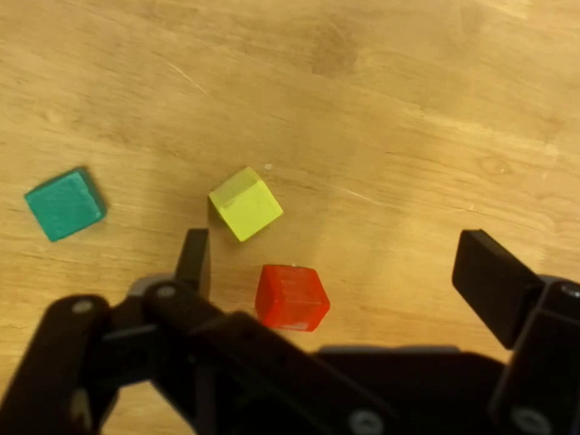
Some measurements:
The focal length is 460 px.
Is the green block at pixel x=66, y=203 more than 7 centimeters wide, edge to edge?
no
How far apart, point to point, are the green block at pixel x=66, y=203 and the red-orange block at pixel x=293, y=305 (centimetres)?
about 14.5 centimeters
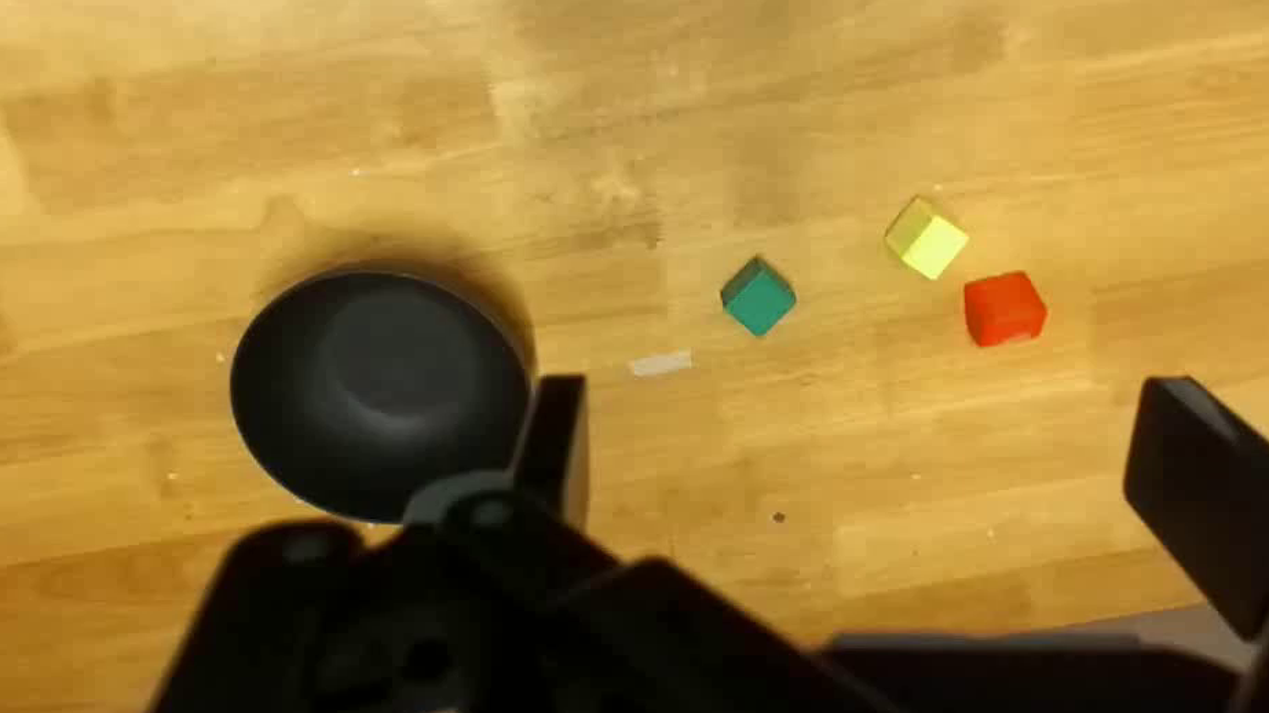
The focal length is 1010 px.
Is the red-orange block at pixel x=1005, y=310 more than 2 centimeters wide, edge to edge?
yes
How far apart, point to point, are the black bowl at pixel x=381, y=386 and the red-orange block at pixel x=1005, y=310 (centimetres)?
about 39.7 centimeters
